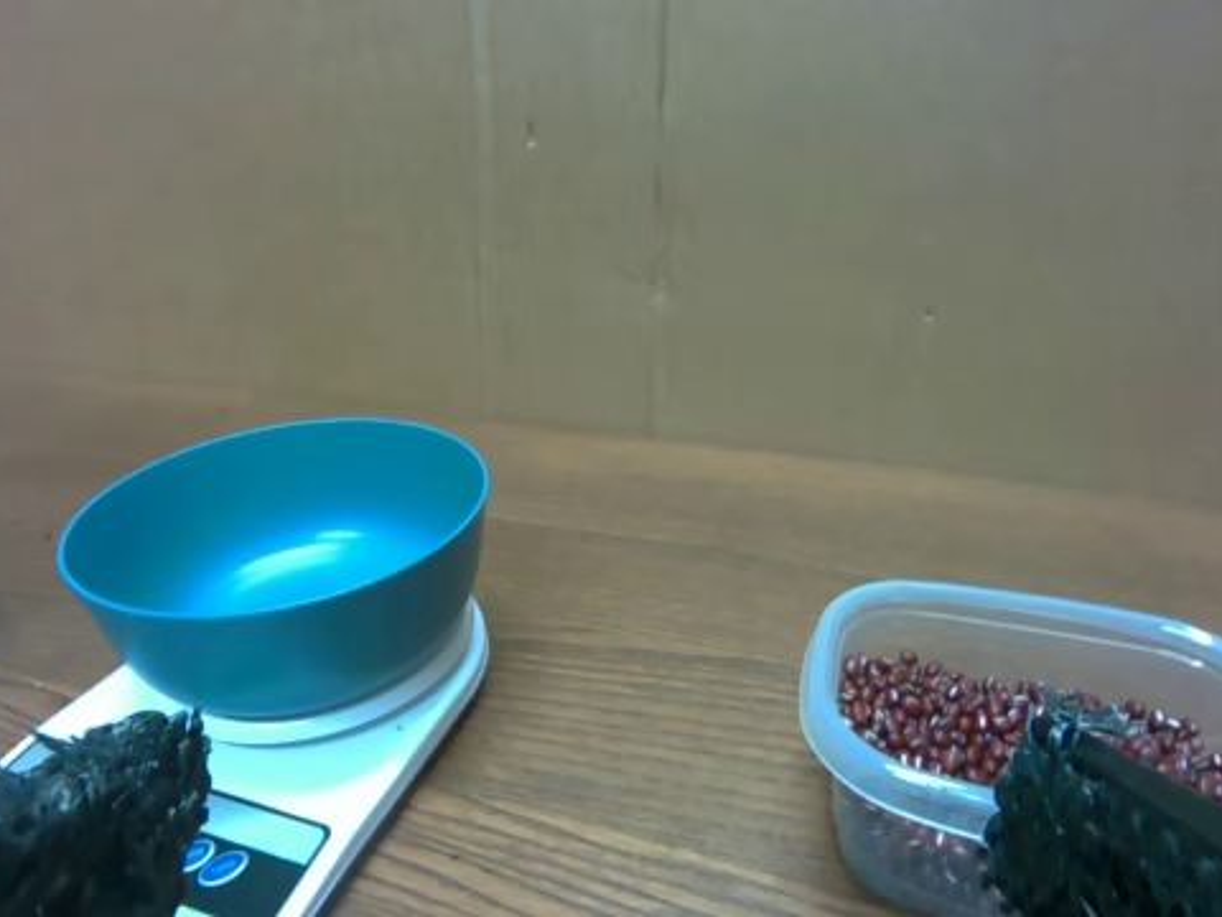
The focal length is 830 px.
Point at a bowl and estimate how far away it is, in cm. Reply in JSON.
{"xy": [273, 559], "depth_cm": 40.7}
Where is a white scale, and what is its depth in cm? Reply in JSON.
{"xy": [311, 775], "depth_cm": 31.2}
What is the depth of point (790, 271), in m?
0.584
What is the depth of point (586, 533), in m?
0.525
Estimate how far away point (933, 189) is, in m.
0.537
